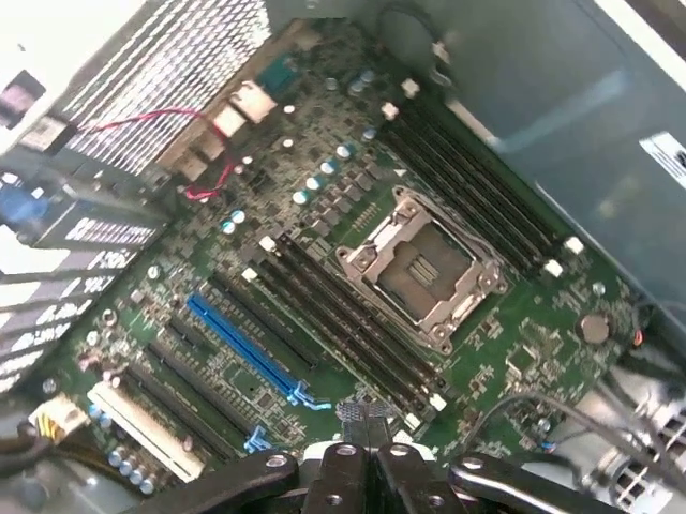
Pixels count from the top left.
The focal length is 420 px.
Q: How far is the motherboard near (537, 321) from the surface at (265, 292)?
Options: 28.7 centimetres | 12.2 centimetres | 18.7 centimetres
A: 18.7 centimetres
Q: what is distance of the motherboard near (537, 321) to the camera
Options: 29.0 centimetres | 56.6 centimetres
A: 29.0 centimetres
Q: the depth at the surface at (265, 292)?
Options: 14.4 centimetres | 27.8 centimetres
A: 27.8 centimetres
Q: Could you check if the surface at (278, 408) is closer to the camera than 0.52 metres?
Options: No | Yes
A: Yes
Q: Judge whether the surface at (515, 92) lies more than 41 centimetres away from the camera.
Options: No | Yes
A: No
